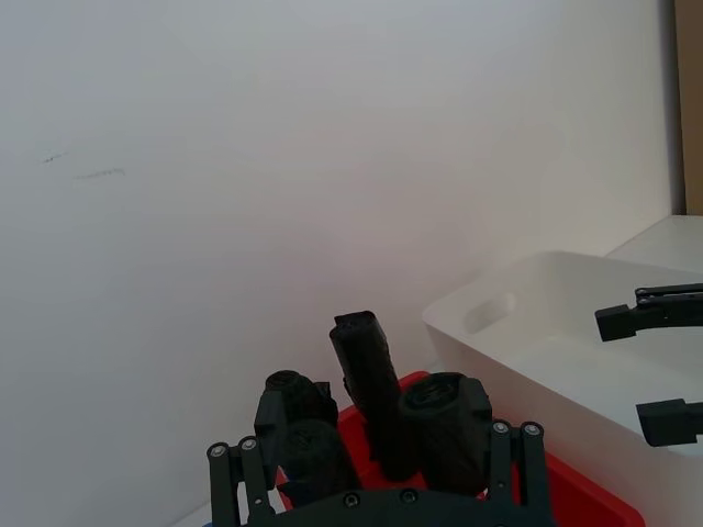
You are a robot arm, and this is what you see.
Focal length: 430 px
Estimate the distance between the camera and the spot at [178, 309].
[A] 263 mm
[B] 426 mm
B
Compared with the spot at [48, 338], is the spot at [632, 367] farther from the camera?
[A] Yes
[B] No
A
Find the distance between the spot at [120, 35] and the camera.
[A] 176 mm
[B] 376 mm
B
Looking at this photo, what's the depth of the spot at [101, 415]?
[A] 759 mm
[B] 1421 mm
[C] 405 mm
C
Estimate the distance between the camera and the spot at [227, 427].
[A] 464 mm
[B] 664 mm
A
